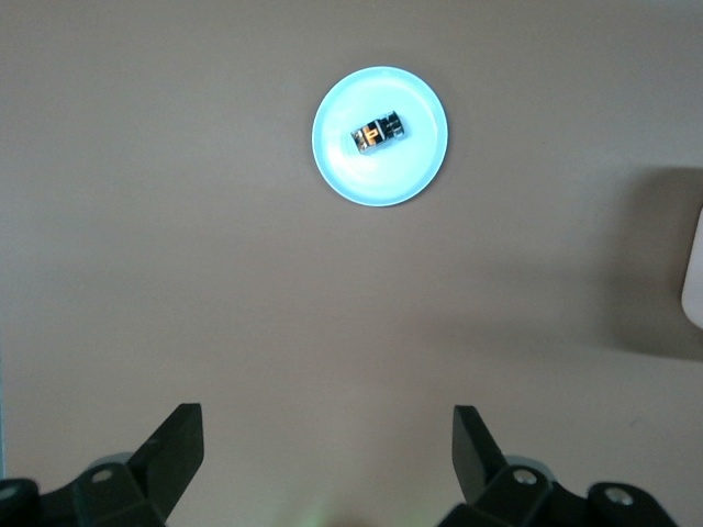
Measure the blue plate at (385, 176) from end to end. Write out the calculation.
Real size ≈ 18.5 cm
Edges: (380, 67), (380, 205)
Size in the image = 205 - 67 = 138 px
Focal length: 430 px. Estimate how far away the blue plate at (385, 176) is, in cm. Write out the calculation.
Depth = focal length · real size / size in the image = 430 · 18.5 / 138 = 57.6 cm
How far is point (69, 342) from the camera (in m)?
0.715
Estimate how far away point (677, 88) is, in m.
0.539
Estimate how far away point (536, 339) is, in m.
0.612
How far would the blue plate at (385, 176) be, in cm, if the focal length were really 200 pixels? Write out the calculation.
Depth = focal length · real size / size in the image = 200 · 18.5 / 138 = 26.8 cm
